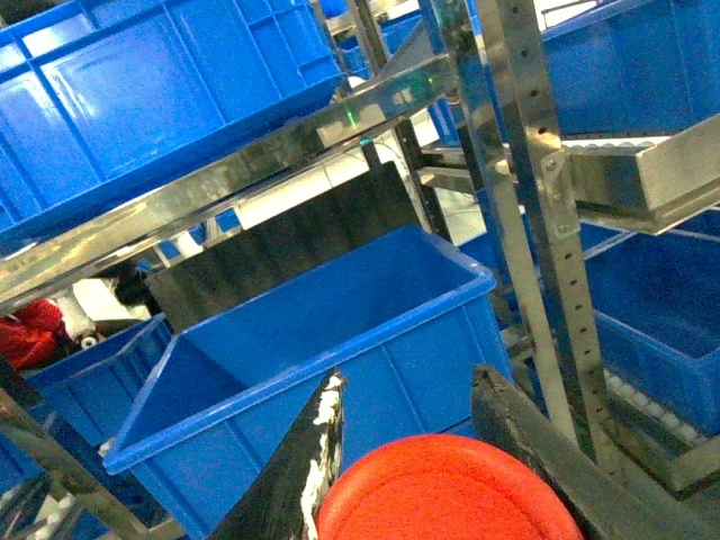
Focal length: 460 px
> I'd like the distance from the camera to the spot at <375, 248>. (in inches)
32.6
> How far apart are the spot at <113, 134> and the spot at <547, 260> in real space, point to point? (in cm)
49.7
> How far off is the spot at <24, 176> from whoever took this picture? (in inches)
17.5
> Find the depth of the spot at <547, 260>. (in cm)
55.3
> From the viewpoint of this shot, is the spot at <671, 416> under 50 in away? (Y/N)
Y
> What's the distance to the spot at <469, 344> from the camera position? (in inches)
18.7
